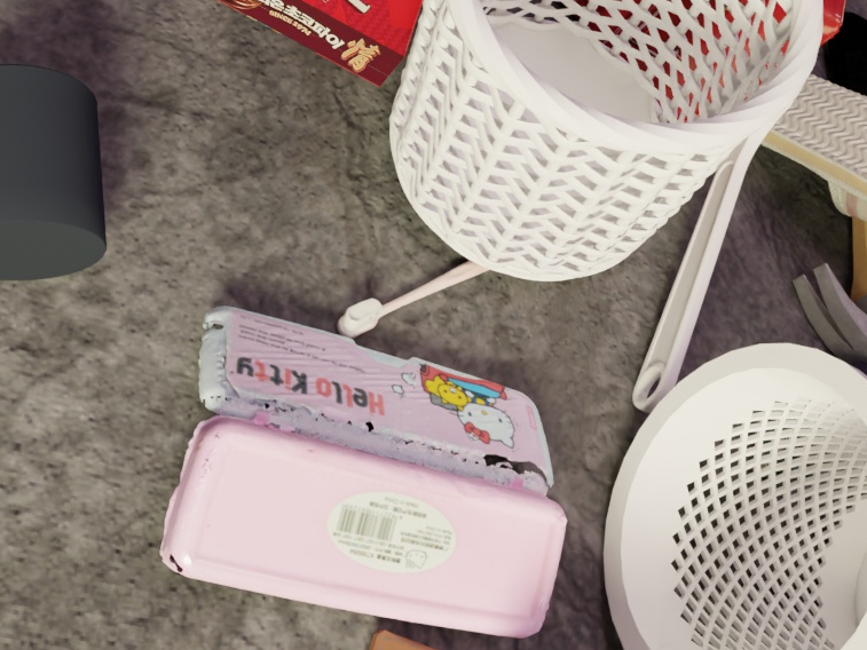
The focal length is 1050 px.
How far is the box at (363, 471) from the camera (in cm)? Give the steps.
Endpoints: (186, 446), (566, 522)
Real size ~ 19.4 cm
Size in the image = sqrt((566 - 186)**2 + (522 - 446)**2) = 388 px
Distance = focal length * real size / size in the image = 1050 * 19.4 / 388 = 52.5 cm
